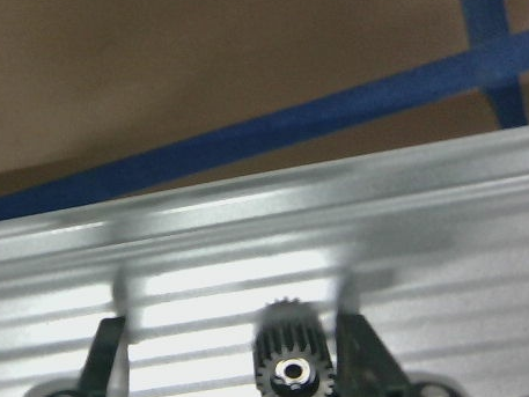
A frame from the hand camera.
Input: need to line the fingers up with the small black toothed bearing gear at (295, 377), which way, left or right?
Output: right
